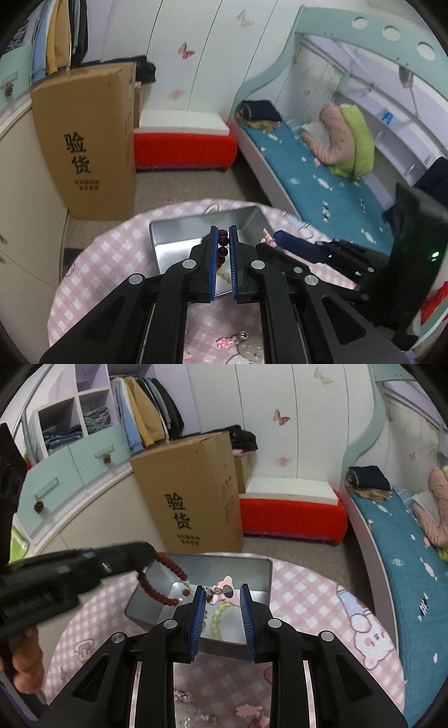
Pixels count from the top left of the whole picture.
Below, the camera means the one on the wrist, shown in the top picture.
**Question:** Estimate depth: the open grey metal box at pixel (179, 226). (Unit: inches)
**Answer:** I'd say 8 in.

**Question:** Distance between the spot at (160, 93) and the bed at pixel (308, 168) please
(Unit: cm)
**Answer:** Just about 123 cm.

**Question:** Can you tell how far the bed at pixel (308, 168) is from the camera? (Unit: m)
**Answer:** Maybe 1.11 m.

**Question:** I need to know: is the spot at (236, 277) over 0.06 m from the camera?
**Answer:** yes

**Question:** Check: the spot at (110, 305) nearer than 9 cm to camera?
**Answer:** yes

